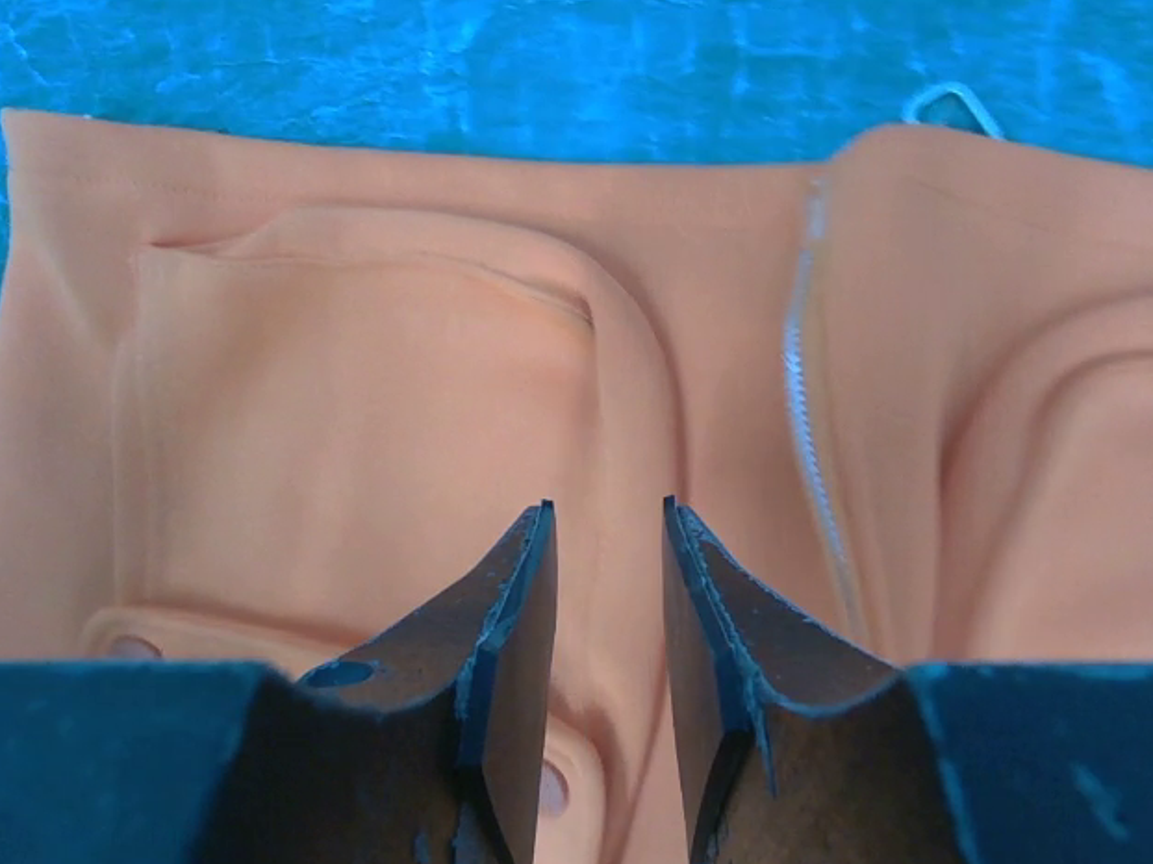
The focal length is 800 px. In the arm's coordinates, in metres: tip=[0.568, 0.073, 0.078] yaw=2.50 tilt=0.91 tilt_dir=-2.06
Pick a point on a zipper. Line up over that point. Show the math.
Zipper: pixel (801, 414)
Spot straight below the gripper: (652, 499)
Offset right in the picture ≈ 0.037 m
Offset up in the picture ≈ 0.021 m
Picture right, in the arm's axes = (cos(yaw), sin(yaw)) = (cos(2.50), sin(2.50)) = (-0.801, 0.598)
Picture up, in the arm's axes = (-sin(yaw), cos(yaw)) = (-0.598, -0.801)
Move = offset right · picture right + offset up · picture up = 0.037 · (-0.801, 0.598) + 0.021 · (-0.598, -0.801) = (-0.042, 0.005) m
Goal = tip + move = (0.568, 0.073) + (-0.042, 0.005) = (0.526, 0.078) m
Distance to move = √((-0.042)² + 0.005²) = 0.042 m
Lined up already (within 0.02 m)? 0.042 ≥ 0.02, so no
